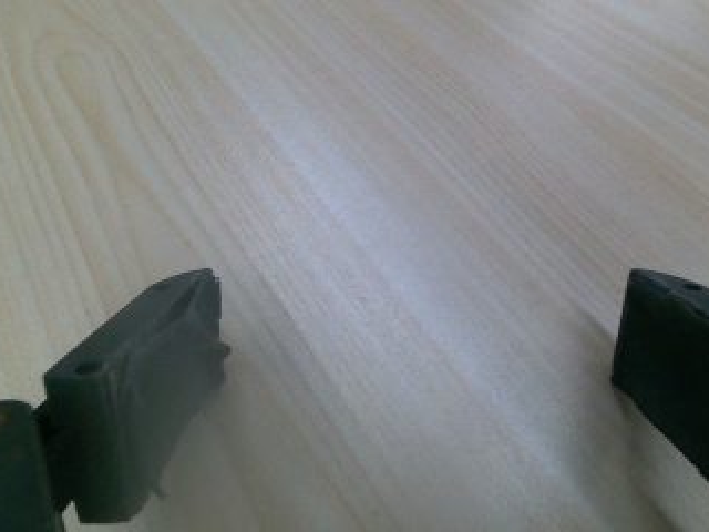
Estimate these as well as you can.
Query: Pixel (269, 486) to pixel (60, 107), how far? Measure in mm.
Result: Roughly 124 mm in a straight line.
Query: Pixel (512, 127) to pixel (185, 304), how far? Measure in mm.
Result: Roughly 102 mm in a straight line.
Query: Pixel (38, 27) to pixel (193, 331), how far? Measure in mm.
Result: Roughly 143 mm in a straight line.
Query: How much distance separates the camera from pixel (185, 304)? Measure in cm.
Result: Around 7.7 cm.
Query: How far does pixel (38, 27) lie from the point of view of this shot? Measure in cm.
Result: It's 16.2 cm away.
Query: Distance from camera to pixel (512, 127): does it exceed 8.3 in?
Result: no
